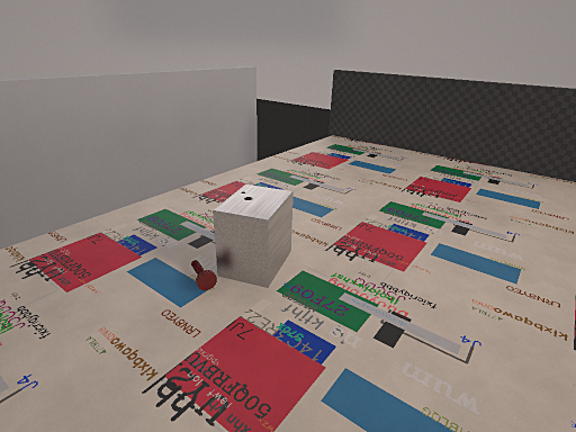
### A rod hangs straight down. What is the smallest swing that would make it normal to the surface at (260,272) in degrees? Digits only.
90

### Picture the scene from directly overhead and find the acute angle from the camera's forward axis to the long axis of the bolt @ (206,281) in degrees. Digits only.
33

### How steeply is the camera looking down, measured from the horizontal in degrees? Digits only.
26

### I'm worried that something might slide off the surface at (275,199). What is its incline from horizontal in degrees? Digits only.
0

